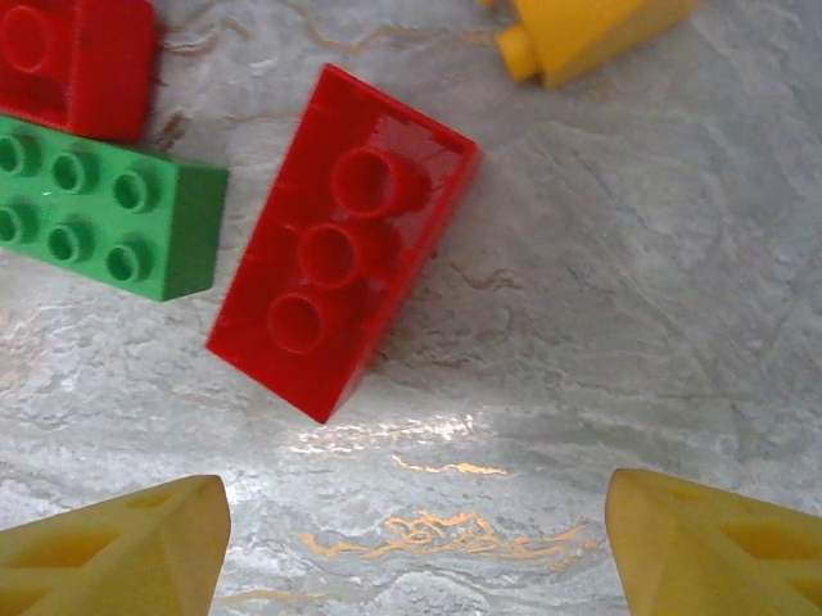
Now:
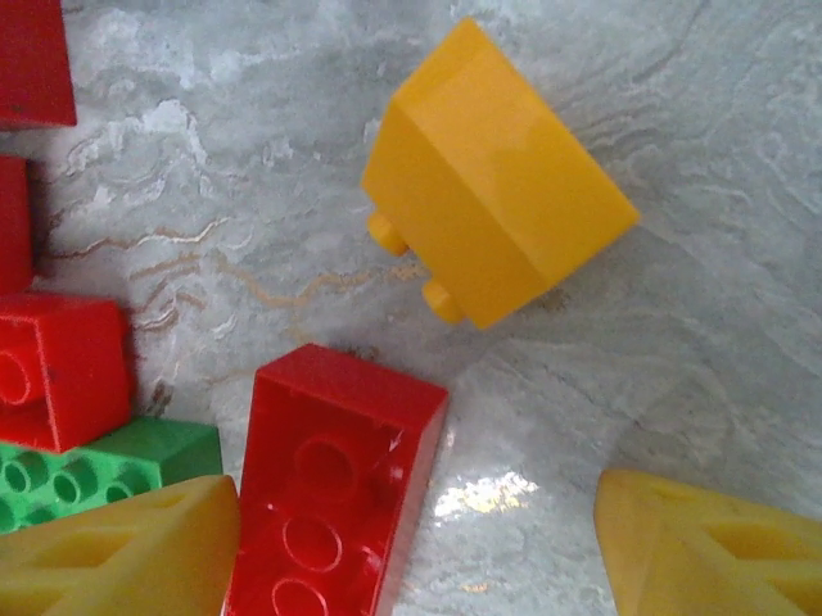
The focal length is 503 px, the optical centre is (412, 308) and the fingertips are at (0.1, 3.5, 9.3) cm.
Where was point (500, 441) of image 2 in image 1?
[513, 220]
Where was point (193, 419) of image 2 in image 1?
[204, 157]
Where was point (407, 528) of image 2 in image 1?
[414, 274]
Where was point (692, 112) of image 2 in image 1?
out of view
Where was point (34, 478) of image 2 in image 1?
[28, 162]
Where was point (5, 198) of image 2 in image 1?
out of view
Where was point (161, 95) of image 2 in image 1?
out of view
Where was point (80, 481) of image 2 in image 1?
[85, 168]
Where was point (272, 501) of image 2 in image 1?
[293, 222]
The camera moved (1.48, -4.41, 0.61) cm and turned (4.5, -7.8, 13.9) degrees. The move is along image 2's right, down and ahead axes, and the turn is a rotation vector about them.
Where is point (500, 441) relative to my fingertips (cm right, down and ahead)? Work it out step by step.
Same point in image 1: (513, 220)
Lens distortion: small
Corrected for the turn = (513, 220) rotated by (-4.5, 7.8, -13.9) degrees = (564, 227)
Disparity in y = 227 − 441 = -214 px
Pixels from centre = 227 − 308 = -81 px
Depth = (focal length × move down − pixels from centre × move ahead) ÷ disparity = (503 × (-4.41) − (-81) × 0.61) ÷ (-214) = (-2218.23 − (-49.41)) ÷ (-214) = -2168.82 ÷ (-214) = 10.1 cm
Right of the camera = (x − centre x) × depth ÷ focal length = (500 − 412) × 10.1 ÷ 503 = 1.8 cm
Down from the camera = (y − centre y) × depth ÷ focal length = (441 − 308) × 10.1 ÷ 503 = 2.7 cm
Offset = (right, down, depth) − fingertips = (1.8, 2.7, 10.1) − (0.1, 3.5, 9.3) = (1.7, -0.8, 0.8) cm
Between the fingers? maybe
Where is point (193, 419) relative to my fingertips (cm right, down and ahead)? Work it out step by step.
Same point in image 1: (204, 157)
Lens distortion: small
Corrected for the turn = (204, 157) rotated by (-4.5, 7.8, -13.9) degrees = (259, 248)
Disparity in y = 248 − 419 = -171 px
Pixels from centre = 248 − 308 = -60 px
Depth = (focal length × move down − pixels from centre × move ahead) ÷ disparity = (503 × (-4.41) − (-60) × 0.61) ÷ (-171) = (-2218.23 − (-36.6)) ÷ (-171) = -2181.63 ÷ (-171) = 12.8 cm
Right of the camera = (x − centre x) × depth ÷ focal length = (193 − 412) × 12.8 ÷ 503 = -5.6 cm
Down from the camera = (y − centre y) × depth ÷ focal length = (419 − 308) × 12.8 ÷ 503 = 2.8 cm
Offset = (right, down, depth) − fingertips = (-5.6, 2.8, 12.8) − (0.1, 3.5, 9.3) = (-5.7, -0.7, 3.5) cm
Between the fingers? no
